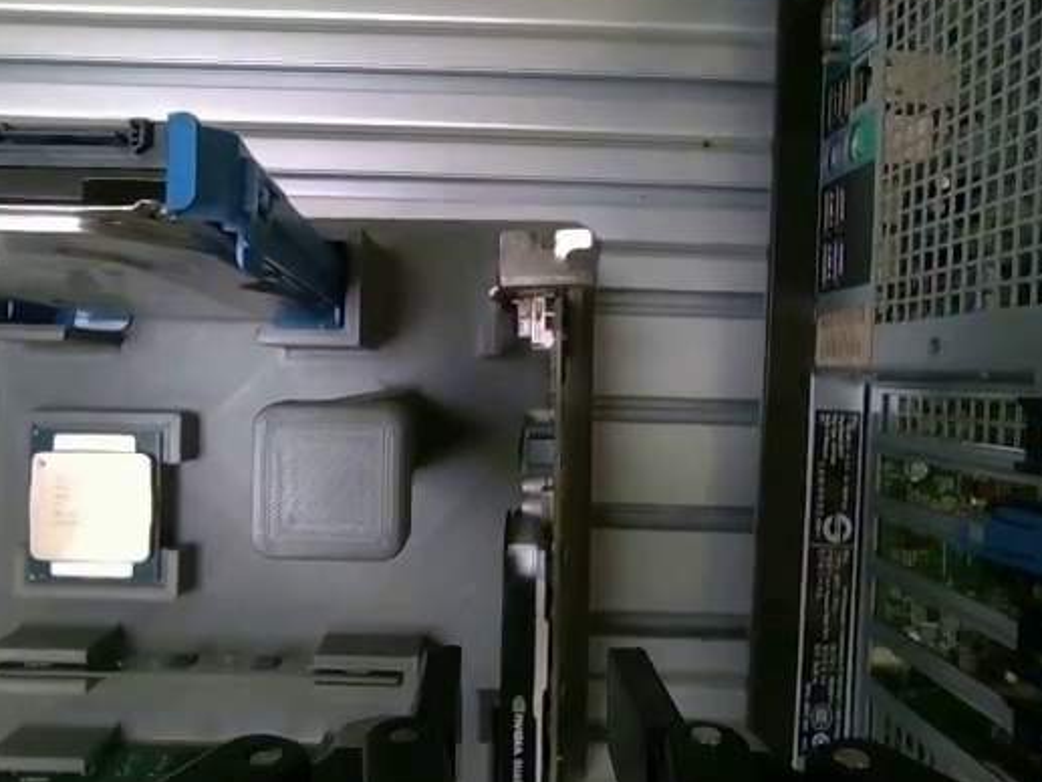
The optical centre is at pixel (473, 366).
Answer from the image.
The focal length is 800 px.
Operator: What is the 3D position of the gpu relative to the camera, given as x, y, z in inches with axes x forward, y left, z up?
Robot: (8.5, -0.8, -1.9)
Operator: pos of the square silver CPU chip relative to cam, x forward, y left, z up, in inches
Robot: (10.7, 5.2, -1.9)
